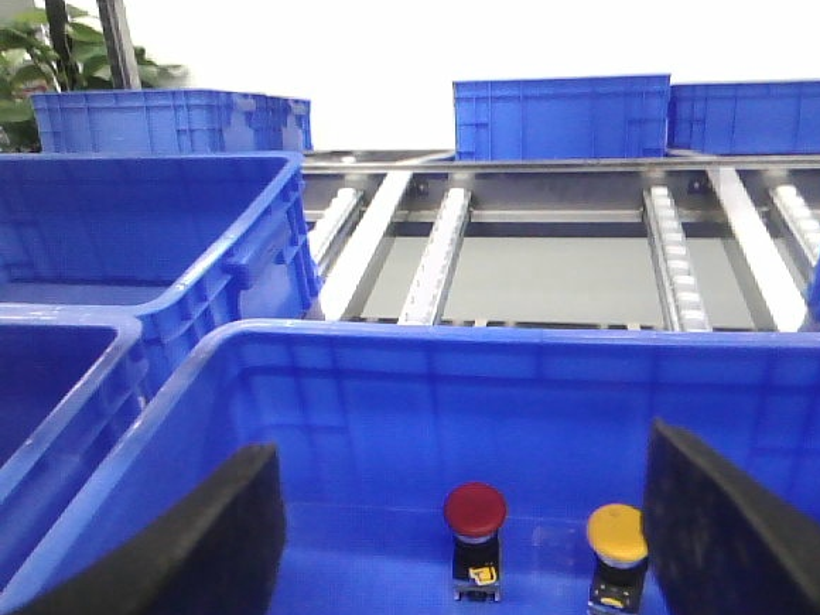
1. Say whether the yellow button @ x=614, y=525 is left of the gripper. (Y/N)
N.
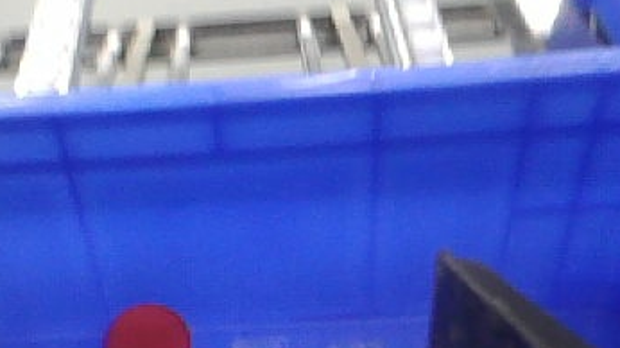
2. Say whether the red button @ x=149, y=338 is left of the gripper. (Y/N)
Y.
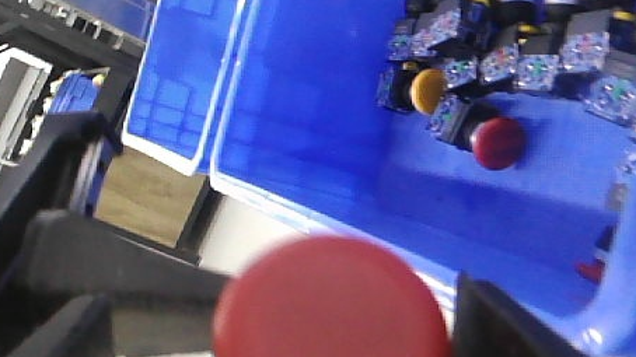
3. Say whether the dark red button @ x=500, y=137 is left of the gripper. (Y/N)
N.
